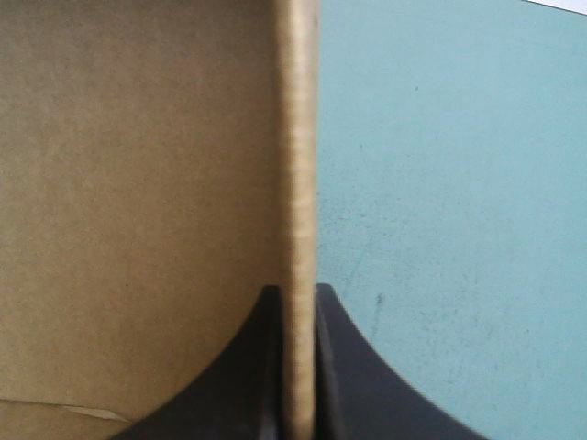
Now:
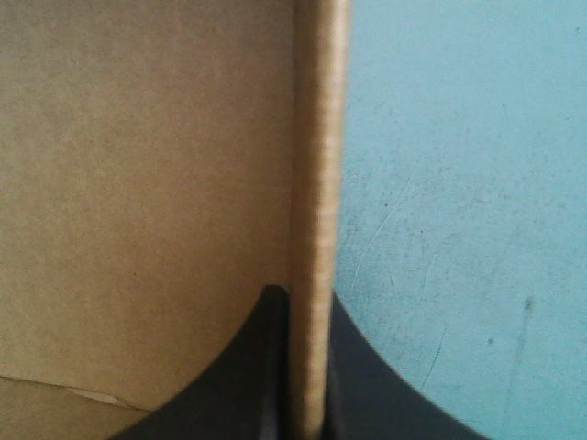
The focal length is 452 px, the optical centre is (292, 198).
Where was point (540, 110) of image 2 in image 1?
[388, 149]
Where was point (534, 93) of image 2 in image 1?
[383, 137]
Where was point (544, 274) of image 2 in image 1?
[391, 275]
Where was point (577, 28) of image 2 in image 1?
[416, 89]
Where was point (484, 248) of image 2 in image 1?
[345, 256]
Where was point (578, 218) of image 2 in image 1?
[417, 231]
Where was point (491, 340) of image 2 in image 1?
hidden
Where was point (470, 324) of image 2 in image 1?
hidden
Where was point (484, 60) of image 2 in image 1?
[346, 112]
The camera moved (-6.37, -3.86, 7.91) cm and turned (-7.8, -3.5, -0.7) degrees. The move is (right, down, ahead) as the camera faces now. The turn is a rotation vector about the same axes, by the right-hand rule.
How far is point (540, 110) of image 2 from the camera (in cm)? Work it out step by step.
Match in image 1: (388, 149)
Lens distortion: small
With the camera's turn undone = (388, 149) rotated by (7.8, 3.5, 0.7) degrees = (421, 86)
Disparity in x = 421 - 540 = -119 px
Pixels from centre = 421 - 292 = 129 px
Depth = (focal length * move right - pixels from centre * move ahead) / disparity = (452 * (-6.37) - 129 * 7.91) / (-119) = (-2879.24 - 1020.39) / (-119) = -3899.63 / (-119) = 32.8 cm
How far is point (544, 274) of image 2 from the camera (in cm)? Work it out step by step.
Match in image 1: (391, 275)
Lens distortion: small
With the camera's turn undone = (391, 275) rotated by (7.8, 3.5, 0.7) degrees = (418, 215)
Disparity in x = 418 - 544 = -126 px
Pixels from centre = 418 - 292 = 126 px
Depth = (focal length * move right - pixels from centre * move ahead) / disparity = (452 * (-6.37) - 126 * 7.91) / (-126) = (-2879.24 - 996.66) / (-126) = -3875.9 / (-126) = 30.8 cm
